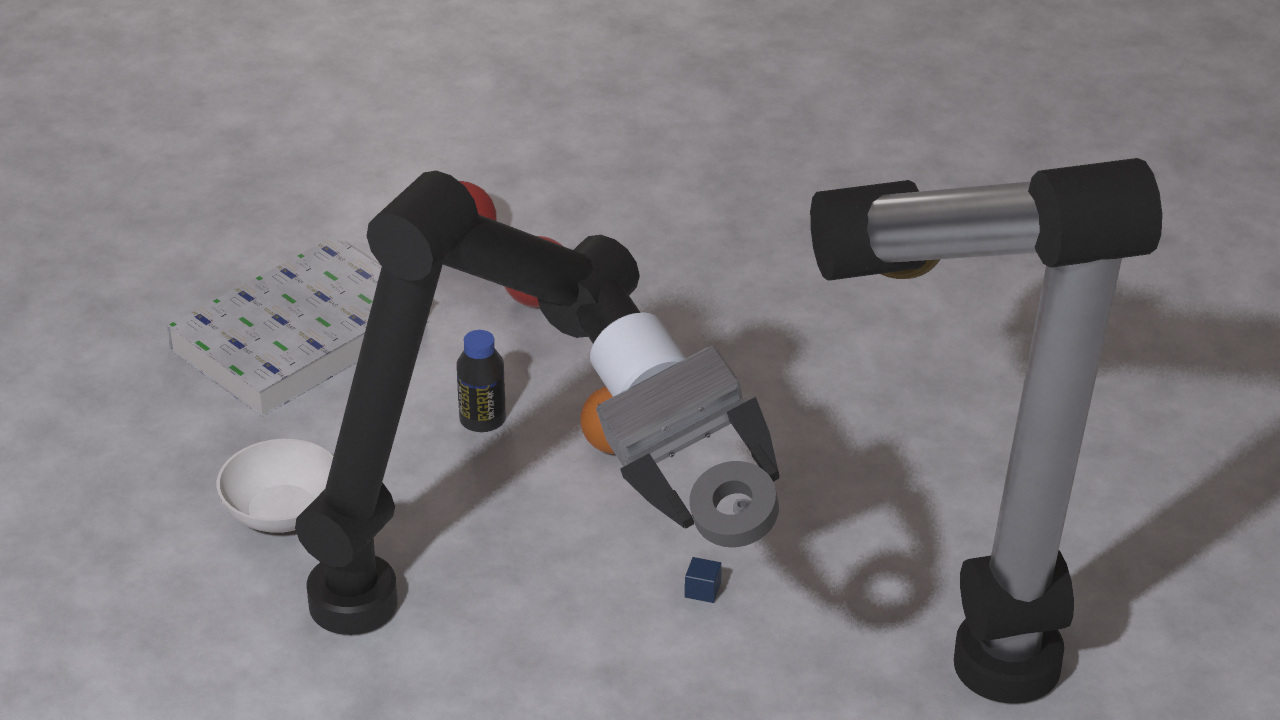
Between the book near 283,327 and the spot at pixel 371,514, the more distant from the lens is the book near 283,327.
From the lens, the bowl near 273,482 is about 2.5 metres away.
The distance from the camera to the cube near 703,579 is 2.4 metres.
